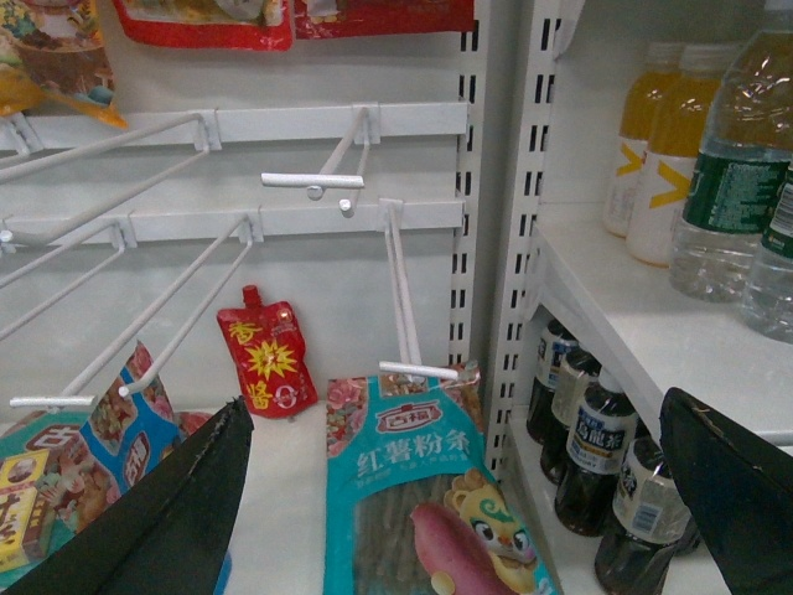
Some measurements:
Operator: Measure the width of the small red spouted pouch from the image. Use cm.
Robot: 9.0 cm
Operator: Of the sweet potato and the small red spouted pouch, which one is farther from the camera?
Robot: the small red spouted pouch
